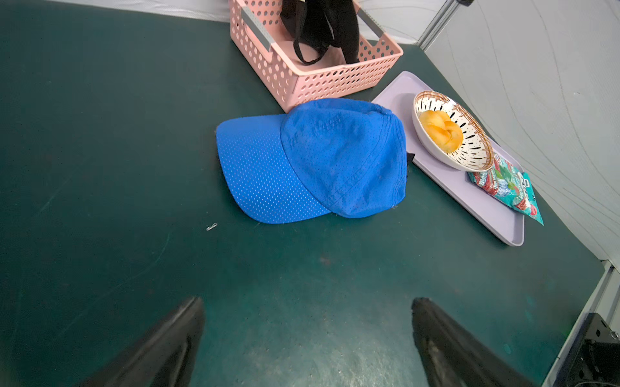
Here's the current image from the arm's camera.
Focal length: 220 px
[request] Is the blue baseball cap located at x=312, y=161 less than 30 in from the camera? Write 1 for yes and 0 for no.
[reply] 1
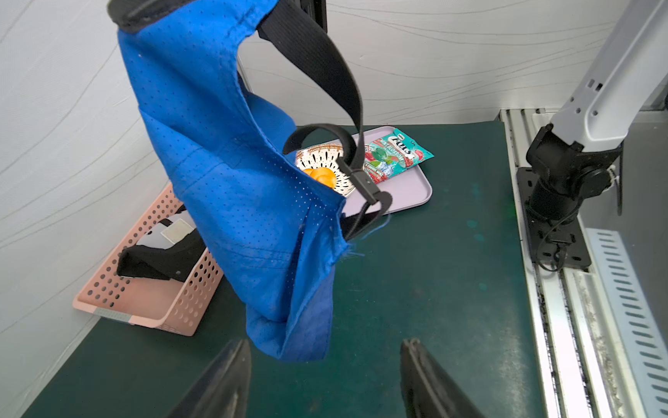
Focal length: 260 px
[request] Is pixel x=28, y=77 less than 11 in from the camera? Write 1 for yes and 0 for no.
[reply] 0
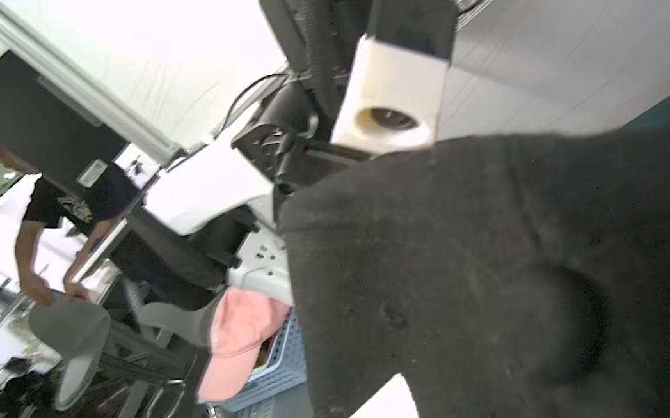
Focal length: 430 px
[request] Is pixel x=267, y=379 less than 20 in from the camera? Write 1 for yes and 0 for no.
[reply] 0
